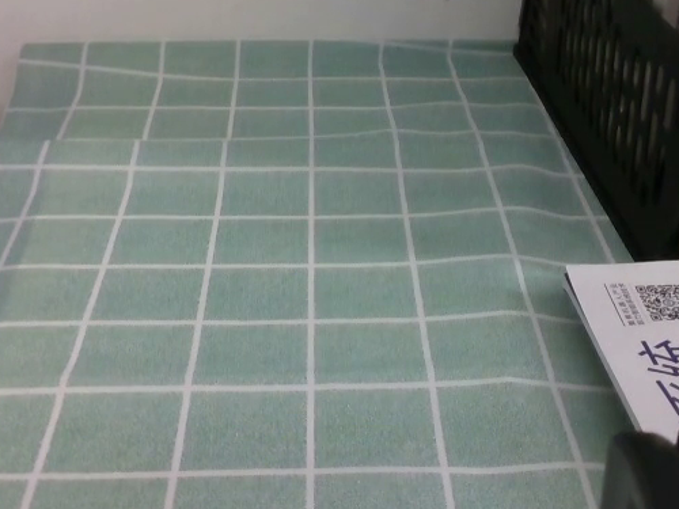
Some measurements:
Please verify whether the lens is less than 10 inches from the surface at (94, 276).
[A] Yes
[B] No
[B] No
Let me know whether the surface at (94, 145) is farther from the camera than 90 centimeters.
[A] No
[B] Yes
[A] No
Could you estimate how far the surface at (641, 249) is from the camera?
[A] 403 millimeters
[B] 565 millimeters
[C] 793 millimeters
[A] 403 millimeters
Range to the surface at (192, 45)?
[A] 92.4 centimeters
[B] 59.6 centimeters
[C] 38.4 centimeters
[B] 59.6 centimeters
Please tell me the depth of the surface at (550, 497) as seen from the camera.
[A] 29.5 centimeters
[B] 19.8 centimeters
[A] 29.5 centimeters
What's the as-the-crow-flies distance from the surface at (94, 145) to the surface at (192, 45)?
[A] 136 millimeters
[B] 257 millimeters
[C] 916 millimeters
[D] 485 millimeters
[A] 136 millimeters
